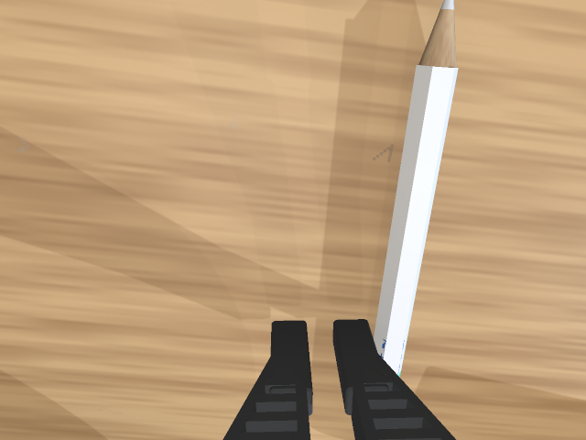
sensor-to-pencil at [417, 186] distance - 10.9 cm
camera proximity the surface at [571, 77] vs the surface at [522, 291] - the surface at [571, 77]
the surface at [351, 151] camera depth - 11.4 cm
